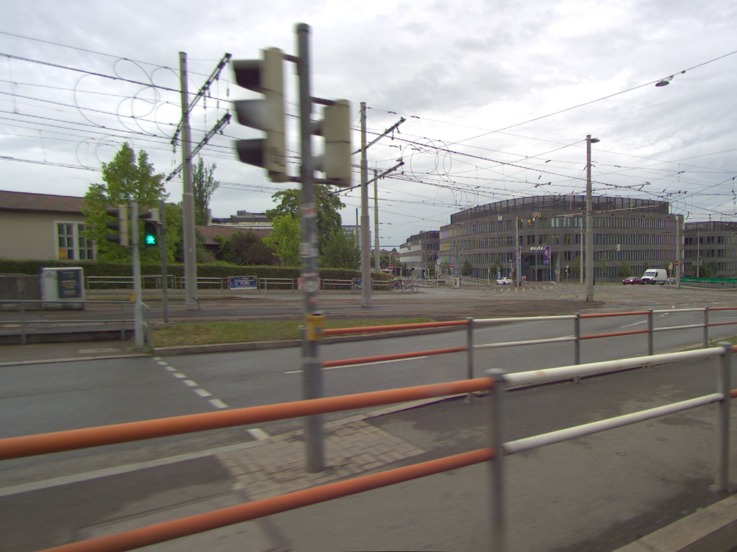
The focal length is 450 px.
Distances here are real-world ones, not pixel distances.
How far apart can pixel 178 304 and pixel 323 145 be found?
1672 cm

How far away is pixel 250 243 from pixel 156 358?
46639mm

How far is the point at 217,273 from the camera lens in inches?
1391

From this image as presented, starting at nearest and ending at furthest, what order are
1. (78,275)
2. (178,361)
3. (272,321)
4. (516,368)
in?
(516,368), (178,361), (272,321), (78,275)

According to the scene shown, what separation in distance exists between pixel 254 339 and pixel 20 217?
43699mm

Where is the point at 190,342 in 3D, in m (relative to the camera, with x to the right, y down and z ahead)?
(-3.86, 1.41, 10.19)

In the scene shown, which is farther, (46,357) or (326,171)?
(46,357)

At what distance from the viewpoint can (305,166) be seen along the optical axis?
3.40 meters

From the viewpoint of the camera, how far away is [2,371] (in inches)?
302

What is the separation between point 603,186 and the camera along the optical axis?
28.2 metres

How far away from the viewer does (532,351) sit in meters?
9.79

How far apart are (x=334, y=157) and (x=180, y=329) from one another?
9123 mm

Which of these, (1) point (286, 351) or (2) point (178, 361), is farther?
(1) point (286, 351)

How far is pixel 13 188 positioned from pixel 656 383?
5577 centimetres

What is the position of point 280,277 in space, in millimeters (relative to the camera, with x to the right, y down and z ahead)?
(-7141, 111, 37769)

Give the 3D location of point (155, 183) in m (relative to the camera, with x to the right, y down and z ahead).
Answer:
(-16.24, -6.81, 36.06)

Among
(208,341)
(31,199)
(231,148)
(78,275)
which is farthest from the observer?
(31,199)

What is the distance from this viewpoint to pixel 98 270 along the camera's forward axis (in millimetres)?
31790

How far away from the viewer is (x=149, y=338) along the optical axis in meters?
10.2

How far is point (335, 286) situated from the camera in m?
38.9

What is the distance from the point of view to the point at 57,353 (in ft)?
30.6

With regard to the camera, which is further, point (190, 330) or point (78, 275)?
point (78, 275)

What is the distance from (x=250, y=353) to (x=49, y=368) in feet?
12.0
